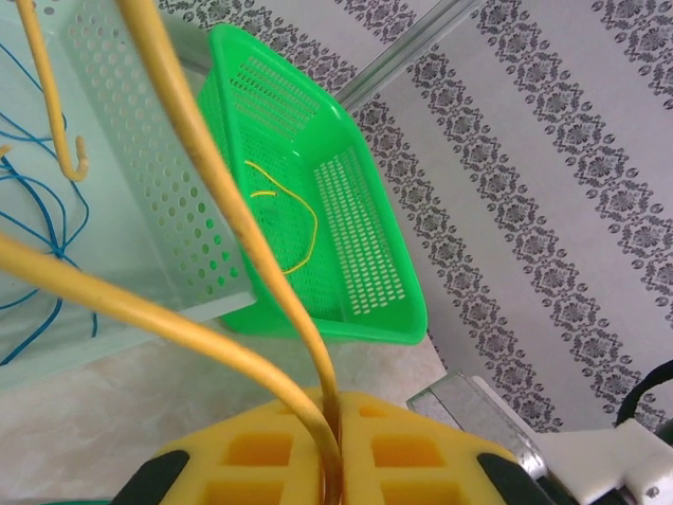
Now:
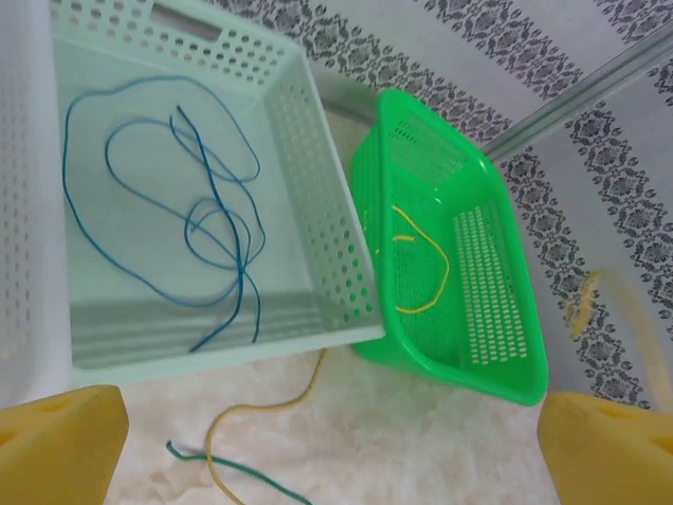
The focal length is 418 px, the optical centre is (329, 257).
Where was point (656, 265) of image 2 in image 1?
[498, 194]
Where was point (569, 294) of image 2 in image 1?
[431, 233]
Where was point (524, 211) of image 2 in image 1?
[380, 158]
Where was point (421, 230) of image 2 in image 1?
[282, 185]
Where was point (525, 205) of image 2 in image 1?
[381, 153]
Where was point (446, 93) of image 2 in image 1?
[287, 37]
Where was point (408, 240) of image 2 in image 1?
[270, 197]
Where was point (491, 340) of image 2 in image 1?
[369, 288]
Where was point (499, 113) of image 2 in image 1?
[345, 60]
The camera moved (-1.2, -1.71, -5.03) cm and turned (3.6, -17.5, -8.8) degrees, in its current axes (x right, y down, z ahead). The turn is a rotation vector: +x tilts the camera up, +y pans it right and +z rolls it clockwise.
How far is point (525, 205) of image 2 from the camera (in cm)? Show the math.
In image 1: (381, 153)
Lens distortion: small
Without the rotation = (381, 153) rotated by (-3.6, 17.5, 8.8) degrees = (533, 192)
Disparity in y = 192 - 205 = -13 px
Pixels from centre = 192 - 257 = -65 px
Depth = (focal length · move down - pixels from centre · move ahead) / disparity = (418 · (-1.71) - (-65) · (-5.03)) / (-13) = (-714.78 - 326.95) / (-13) = -1041.73 / (-13) = 80.1 cm
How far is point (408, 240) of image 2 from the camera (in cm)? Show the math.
In image 1: (270, 197)
Lens distortion: small
Without the rotation = (270, 197) rotated by (-3.6, 17.5, 8.8) degrees = (406, 225)
Disparity in y = 225 - 240 = -15 px
Pixels from centre = 225 - 257 = -32 px
Depth = (focal length · move down - pixels from centre · move ahead) / disparity = (418 · (-1.71) - (-32) · (-5.03)) / (-15) = (-714.78 - 160.96) / (-15) = -875.74 / (-15) = 58.4 cm
